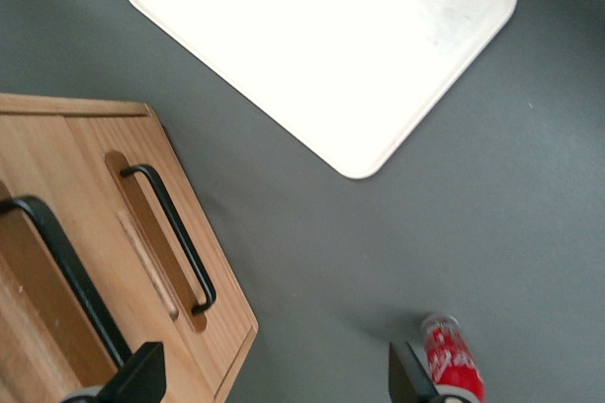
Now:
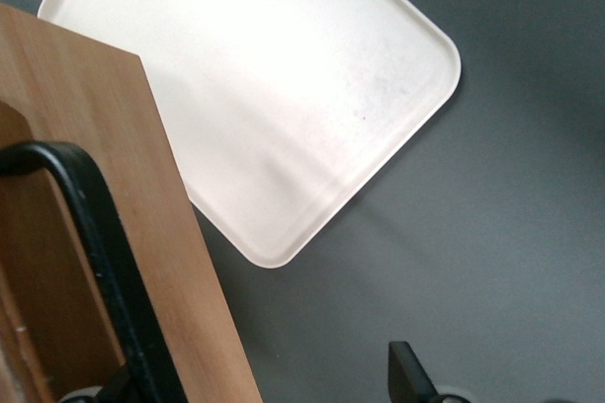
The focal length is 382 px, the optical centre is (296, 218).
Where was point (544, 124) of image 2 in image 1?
[578, 35]
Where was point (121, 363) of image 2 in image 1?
moved
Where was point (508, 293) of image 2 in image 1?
[552, 172]
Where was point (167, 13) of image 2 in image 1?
out of view
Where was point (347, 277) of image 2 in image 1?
[424, 178]
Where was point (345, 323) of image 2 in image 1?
[423, 217]
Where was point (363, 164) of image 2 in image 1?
[435, 81]
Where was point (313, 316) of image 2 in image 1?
[396, 215]
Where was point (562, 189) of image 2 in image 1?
[592, 84]
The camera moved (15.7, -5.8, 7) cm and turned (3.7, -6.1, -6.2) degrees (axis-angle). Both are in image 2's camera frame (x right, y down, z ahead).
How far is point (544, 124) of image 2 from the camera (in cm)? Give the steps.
Same point in image 1: (578, 35)
Lens distortion: small
Corrected for the turn = (578, 35) rotated by (-3.7, 6.1, 6.2) degrees = (656, 85)
Parallax in x = 656 - 544 = 112 px
Pixels from centre = 656 - 296 = 360 px
Depth = (focal length × move right - pixels from centre × move ahead) / parallax = (382 × 15.7 - 360 × 7) / 112 = (5997.4 - 2520) / 112 = 3477.4 / 112 = 31.0 cm
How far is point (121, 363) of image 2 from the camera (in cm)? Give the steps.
Same point in image 1: it moved, so can't triangulate
Depth by eye ≈ 14.3 cm
